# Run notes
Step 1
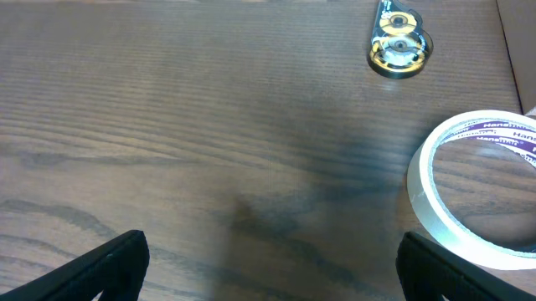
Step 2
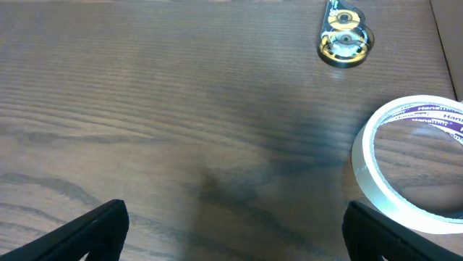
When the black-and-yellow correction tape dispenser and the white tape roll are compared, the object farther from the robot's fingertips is the black-and-yellow correction tape dispenser.
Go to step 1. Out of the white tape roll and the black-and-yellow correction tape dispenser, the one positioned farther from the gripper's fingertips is the black-and-yellow correction tape dispenser.
